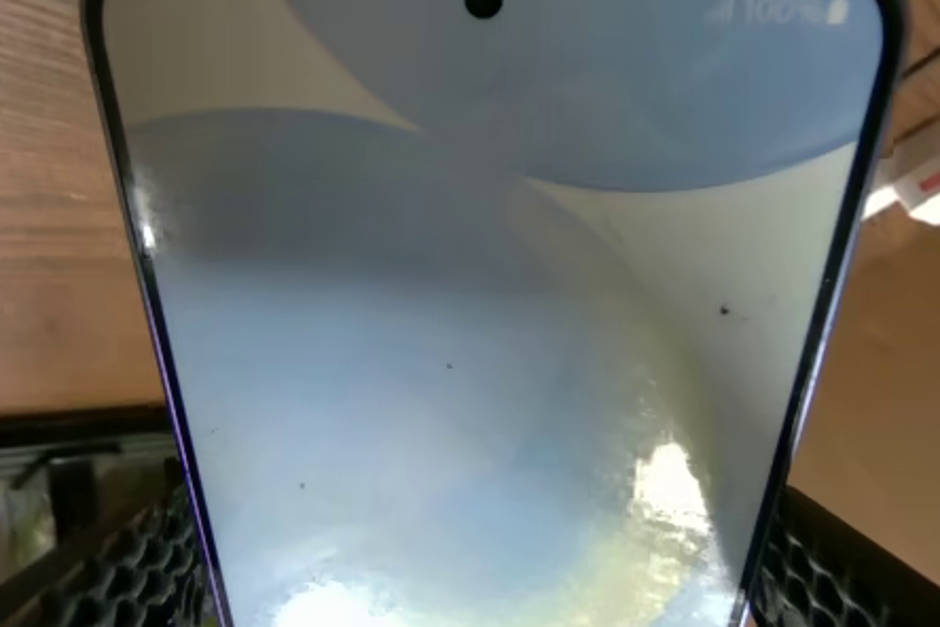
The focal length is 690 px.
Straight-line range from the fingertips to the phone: 3.6 cm.
